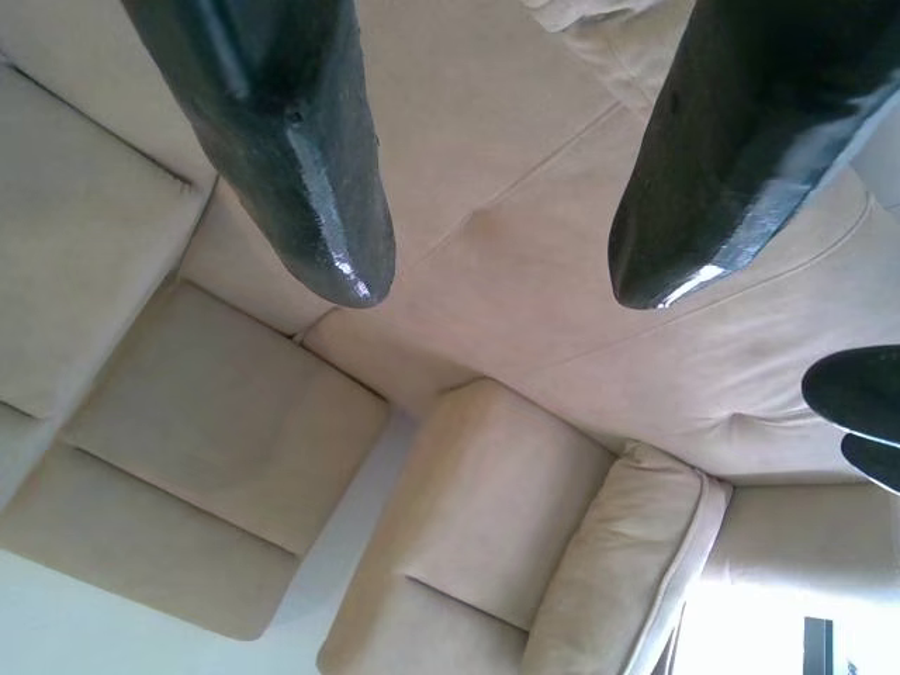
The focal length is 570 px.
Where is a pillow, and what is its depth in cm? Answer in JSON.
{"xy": [641, 542], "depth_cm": 96.8}
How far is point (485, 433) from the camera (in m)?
1.001
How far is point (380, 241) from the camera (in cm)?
8.5
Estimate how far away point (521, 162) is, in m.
0.602
